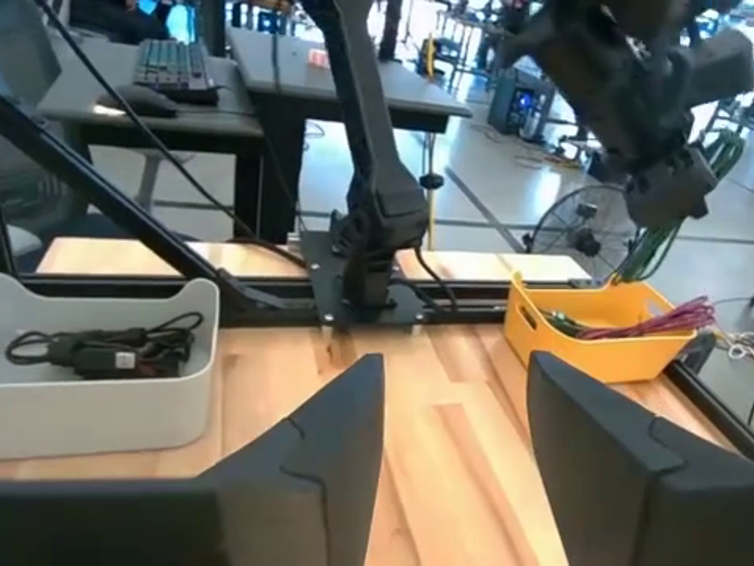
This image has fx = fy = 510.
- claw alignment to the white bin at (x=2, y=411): left 286 millimetres, down 142 millimetres
